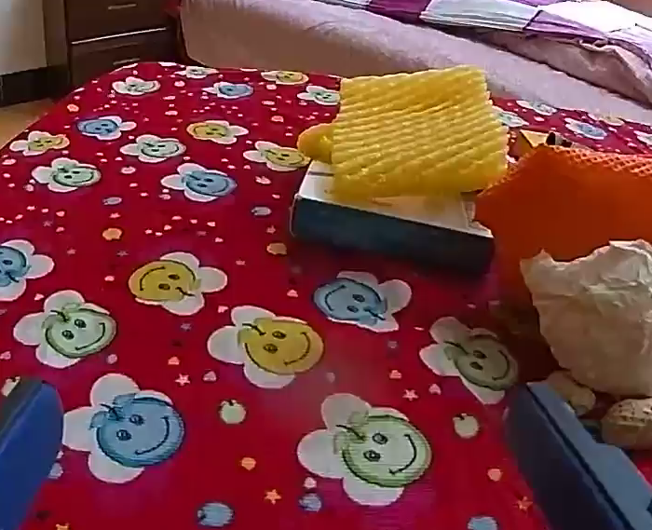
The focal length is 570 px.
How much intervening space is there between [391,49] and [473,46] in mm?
182

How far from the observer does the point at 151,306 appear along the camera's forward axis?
0.209m

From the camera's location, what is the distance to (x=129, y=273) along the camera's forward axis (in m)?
0.225

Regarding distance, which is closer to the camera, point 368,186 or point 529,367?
point 529,367

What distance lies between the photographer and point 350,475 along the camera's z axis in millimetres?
157

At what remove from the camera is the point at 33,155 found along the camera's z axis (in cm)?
30.1

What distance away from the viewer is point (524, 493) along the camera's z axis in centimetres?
15.4

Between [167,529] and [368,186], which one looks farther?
[368,186]

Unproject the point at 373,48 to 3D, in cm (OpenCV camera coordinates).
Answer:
(10.9, -46.6, 118.0)

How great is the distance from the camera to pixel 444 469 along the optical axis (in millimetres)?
161

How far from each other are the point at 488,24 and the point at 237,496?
1.252 metres

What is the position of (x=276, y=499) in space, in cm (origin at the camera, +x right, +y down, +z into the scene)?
(-1.3, 6.5, 14.9)

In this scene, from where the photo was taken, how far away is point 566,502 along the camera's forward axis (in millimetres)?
83

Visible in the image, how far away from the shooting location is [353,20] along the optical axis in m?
1.303

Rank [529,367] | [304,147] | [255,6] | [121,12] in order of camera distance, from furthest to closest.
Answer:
[121,12], [255,6], [304,147], [529,367]

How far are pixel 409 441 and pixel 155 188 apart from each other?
186mm

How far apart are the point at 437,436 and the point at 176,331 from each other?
9.7cm

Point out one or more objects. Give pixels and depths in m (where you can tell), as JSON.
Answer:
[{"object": "crumpled paper wad", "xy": [612, 318], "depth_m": 0.168}, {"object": "yellow foam net", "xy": [416, 145]}, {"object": "bed", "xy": [482, 10], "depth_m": 1.213}, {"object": "orange foam net", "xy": [593, 197]}, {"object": "flat box", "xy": [388, 224], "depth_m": 0.241}, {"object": "red smiley tablecloth", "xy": [146, 355], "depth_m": 0.188}]
